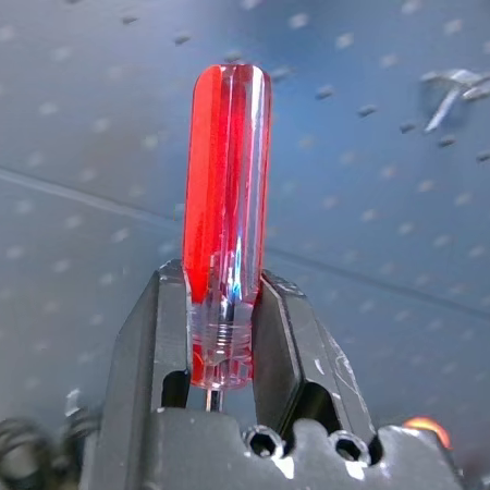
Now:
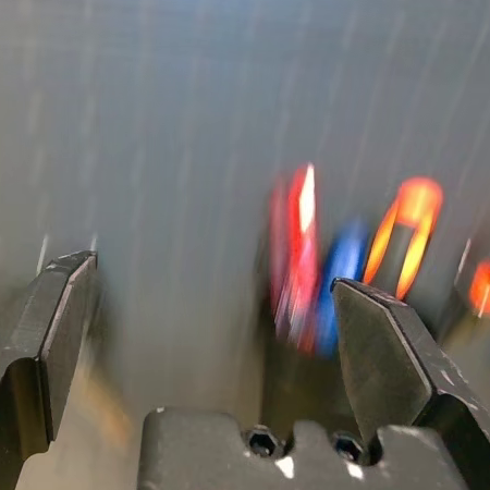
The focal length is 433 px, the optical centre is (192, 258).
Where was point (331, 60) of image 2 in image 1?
[366, 304]
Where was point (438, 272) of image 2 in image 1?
out of view
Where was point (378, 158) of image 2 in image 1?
[391, 388]
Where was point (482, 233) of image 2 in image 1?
[474, 471]
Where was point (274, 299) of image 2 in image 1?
hidden
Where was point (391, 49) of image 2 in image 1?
[416, 305]
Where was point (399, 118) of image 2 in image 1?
[414, 359]
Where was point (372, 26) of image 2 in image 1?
[404, 285]
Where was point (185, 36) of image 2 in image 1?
hidden
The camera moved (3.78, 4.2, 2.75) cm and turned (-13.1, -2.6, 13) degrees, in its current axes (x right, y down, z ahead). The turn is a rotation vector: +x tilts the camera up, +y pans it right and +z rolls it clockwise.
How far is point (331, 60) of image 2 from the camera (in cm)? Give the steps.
Match in image 1: (366, 304)
Lens distortion: small
Without the rotation = (366, 304) rotated by (13.1, 2.6, -13) degrees = (386, 161)
Disparity in y = 161 - 60 = 101 px
Pixels from centre = 161 - 258 = -97 px
Depth = (focal length * move down - pixels from centre * move ahead) / disparity = (433 * 4.2 - (-97) * 2.75) / 101 = (1818.6 - (-266.75)) / 101 = 2085.35 / 101 = 20.6 cm
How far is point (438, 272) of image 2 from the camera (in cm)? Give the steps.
Match in image 1: out of view, so can't triangulate
Depth ≈ 26.8 cm
